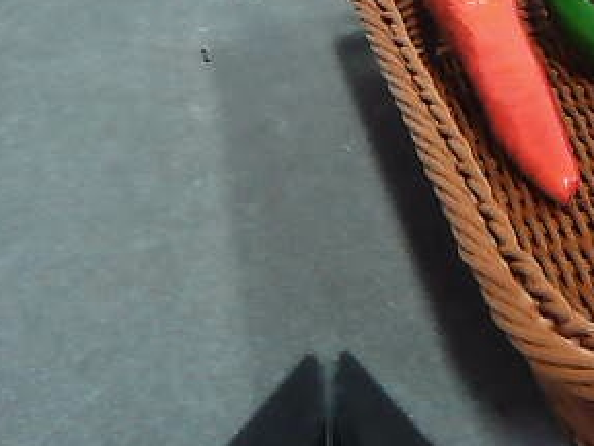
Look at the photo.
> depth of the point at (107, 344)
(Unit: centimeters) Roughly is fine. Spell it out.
thirty-one centimetres
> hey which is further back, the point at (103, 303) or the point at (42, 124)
the point at (42, 124)
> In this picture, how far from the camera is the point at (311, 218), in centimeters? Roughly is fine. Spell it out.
thirty-six centimetres
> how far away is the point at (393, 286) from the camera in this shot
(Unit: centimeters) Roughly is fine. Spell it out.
thirty-two centimetres
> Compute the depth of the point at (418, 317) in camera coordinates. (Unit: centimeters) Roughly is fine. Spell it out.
thirty-one centimetres
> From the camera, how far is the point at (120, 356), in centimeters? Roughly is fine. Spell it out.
thirty-one centimetres
